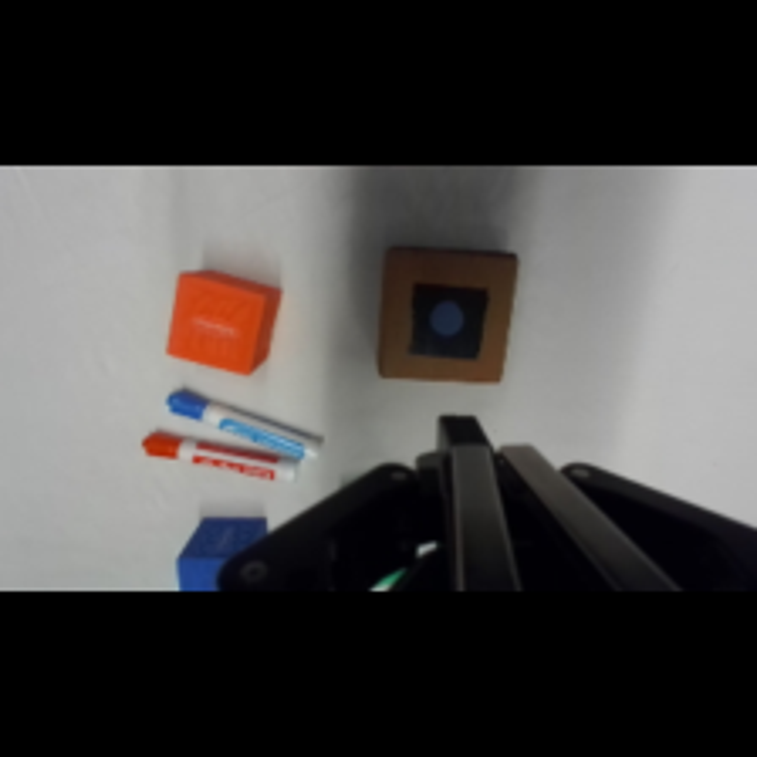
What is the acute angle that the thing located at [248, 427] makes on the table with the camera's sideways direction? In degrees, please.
Approximately 23°.
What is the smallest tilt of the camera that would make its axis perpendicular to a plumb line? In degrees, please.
Approximately 76°.
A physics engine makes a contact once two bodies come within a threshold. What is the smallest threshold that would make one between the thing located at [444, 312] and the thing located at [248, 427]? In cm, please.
Approximately 8.1 centimeters.
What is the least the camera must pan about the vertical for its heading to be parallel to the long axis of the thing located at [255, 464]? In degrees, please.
Approximately 73°.
